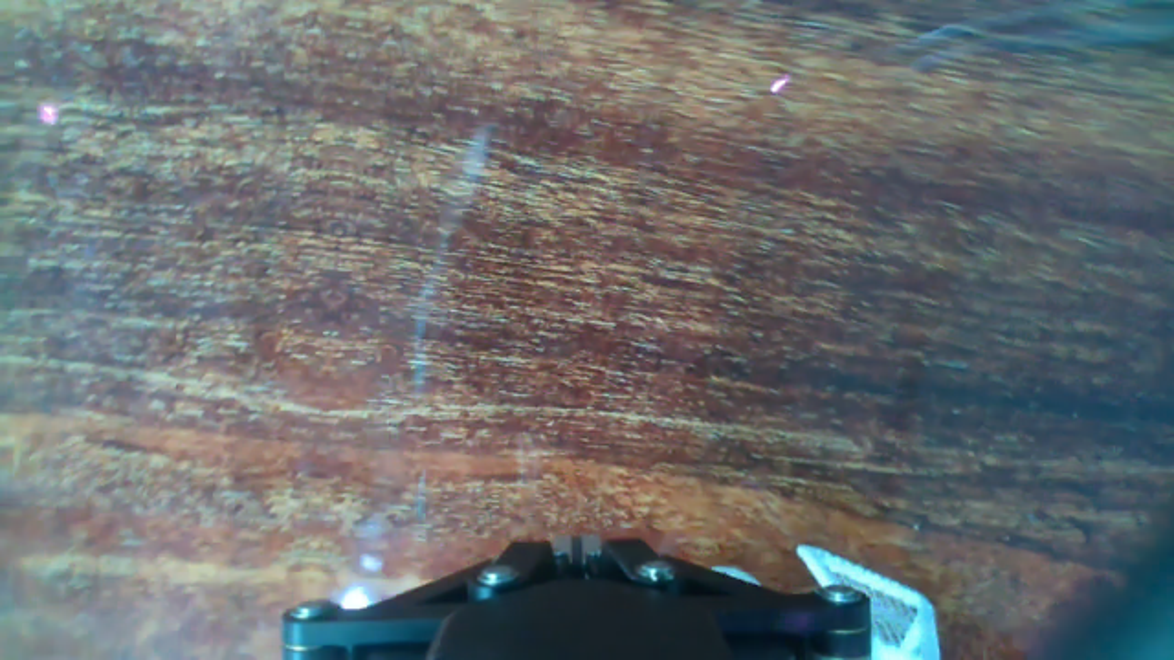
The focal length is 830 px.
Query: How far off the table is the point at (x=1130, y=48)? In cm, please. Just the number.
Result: 0.0
